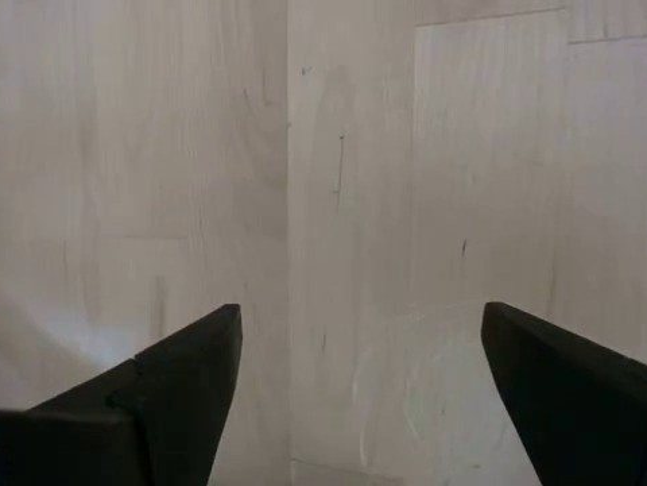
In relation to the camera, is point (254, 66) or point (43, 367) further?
point (43, 367)

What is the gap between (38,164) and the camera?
209mm

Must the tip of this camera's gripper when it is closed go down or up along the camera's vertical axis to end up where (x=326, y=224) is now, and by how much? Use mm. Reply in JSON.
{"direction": "up", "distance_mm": 26}

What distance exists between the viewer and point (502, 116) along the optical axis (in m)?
0.14

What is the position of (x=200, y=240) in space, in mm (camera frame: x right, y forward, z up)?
(-53, 184, 1)

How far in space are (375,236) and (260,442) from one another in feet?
0.34

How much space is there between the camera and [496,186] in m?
0.14

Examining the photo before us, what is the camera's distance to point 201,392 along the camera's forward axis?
79 millimetres

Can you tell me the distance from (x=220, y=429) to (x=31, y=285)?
0.18m

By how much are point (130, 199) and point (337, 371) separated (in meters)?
0.12

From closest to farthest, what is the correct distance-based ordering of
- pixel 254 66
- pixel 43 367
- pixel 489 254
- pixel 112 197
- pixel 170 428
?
pixel 170 428 < pixel 489 254 < pixel 254 66 < pixel 112 197 < pixel 43 367

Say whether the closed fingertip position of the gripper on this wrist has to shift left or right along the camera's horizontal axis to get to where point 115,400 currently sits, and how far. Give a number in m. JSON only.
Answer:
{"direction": "left", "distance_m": 0.038}

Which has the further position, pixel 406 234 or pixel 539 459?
pixel 406 234

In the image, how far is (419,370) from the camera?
16.0 centimetres

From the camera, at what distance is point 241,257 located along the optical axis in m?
0.18

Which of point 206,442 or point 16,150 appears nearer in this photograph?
point 206,442

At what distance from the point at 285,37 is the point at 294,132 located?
36mm

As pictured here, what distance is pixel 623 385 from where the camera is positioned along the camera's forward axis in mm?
65

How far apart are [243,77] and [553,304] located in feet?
0.46

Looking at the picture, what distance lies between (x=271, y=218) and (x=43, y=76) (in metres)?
0.13

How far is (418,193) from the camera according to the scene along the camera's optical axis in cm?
15.4

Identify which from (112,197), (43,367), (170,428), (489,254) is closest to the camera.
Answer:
(170,428)

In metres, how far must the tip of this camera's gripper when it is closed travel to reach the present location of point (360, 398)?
0.07

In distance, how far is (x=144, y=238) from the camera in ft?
0.64

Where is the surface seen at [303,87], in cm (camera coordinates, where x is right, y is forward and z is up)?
(-0.7, 16.3, 5.8)

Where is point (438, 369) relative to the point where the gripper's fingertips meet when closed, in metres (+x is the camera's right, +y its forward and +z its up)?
(0.032, 0.049, -0.026)

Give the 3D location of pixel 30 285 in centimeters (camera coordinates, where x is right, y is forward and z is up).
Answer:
(-15.1, 22.0, -2.2)
